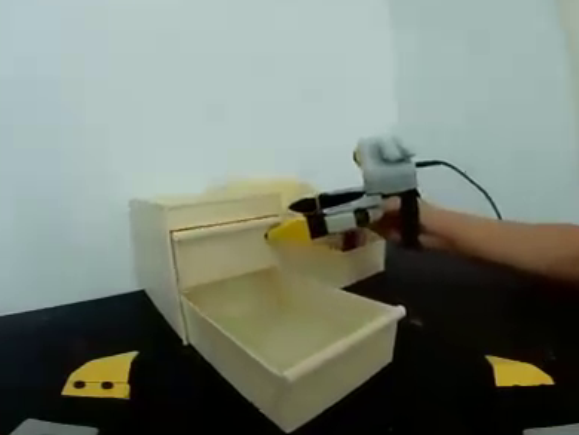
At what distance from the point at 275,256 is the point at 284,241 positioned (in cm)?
2.7

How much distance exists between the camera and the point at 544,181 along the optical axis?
0.577 m

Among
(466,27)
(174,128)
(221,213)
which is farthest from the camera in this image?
(466,27)

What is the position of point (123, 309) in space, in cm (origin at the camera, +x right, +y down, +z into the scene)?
(-23.2, 12.7, 38.2)

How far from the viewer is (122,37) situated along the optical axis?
1.281ft

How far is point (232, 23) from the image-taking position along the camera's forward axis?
1.664 feet

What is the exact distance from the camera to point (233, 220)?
0.325 m

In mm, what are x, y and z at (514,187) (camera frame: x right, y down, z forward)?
(563, -76, 641)

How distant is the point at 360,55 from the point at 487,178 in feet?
1.524

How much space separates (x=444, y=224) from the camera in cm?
34.5

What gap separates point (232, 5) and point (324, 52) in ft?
0.821

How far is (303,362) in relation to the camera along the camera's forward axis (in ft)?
0.583

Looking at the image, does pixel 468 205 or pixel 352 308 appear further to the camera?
pixel 468 205

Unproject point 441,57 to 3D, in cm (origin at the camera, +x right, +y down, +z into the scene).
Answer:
(41.6, -44.8, 71.6)

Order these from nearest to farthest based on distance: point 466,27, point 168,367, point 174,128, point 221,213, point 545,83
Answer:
point 168,367 < point 221,213 < point 174,128 < point 545,83 < point 466,27

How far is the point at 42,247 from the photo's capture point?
355 mm

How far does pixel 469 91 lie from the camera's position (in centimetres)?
68.3

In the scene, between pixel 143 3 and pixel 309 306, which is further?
pixel 143 3

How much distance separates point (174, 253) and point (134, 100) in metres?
0.289

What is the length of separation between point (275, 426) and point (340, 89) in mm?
698

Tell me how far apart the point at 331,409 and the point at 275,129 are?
0.510 m

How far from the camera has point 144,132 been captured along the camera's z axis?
44.4 cm
